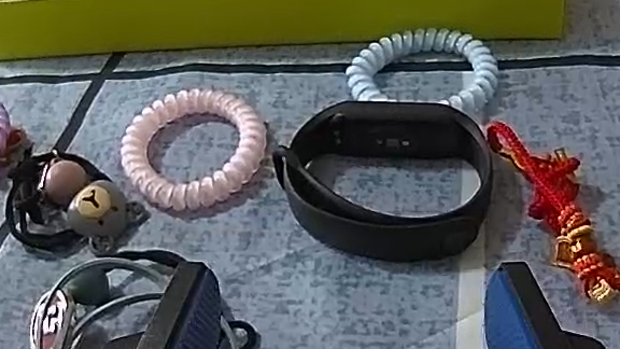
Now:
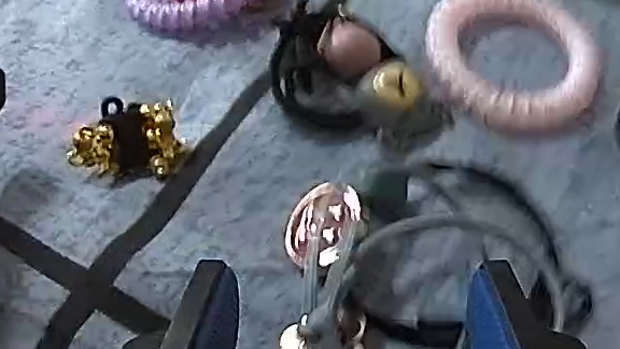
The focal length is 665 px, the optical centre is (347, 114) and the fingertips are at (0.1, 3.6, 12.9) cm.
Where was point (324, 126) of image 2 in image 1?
[51, 246]
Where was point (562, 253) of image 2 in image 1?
[233, 298]
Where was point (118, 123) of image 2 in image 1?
out of view
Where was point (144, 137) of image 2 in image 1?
out of view
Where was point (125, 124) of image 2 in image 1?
out of view
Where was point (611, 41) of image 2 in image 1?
[284, 108]
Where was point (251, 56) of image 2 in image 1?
[1, 204]
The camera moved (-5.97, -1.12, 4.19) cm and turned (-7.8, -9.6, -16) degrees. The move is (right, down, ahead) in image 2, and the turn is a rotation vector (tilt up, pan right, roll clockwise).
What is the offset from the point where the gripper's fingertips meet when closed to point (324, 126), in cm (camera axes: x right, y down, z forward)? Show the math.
Same point in image 1: (51, 246)
Lens distortion: too large to triangulate
Depth by eye ≈ 16.8 cm
Right of the camera = (x - centre x) × depth / focal length = (324 - 347) × 16.8 / 665 = -0.6 cm
Down from the camera = (y - centre y) × depth / focal length = (126 - 114) × 16.8 / 665 = 0.3 cm
From the fingertips = (right, down, depth) - fingertips = (-0.6, 0.3, 16.8) - (0.1, 3.6, 12.9) = (-0.7, -3.3, 3.9) cm
If I closed now, would that point be between the fingertips? no
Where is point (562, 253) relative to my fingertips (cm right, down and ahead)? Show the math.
Same point in image 1: (233, 298)
Lens distortion: too large to triangulate
Depth by eye ≈ 14.2 cm
Right of the camera ≈ 4.8 cm
Down from the camera ≈ 3.1 cm
From the fingertips = (right, down, depth) - fingertips = (4.8, 3.1, 14.2) - (0.1, 3.6, 12.9) = (4.7, -0.5, 1.3) cm
If I closed now, would that point be between the fingertips? maybe
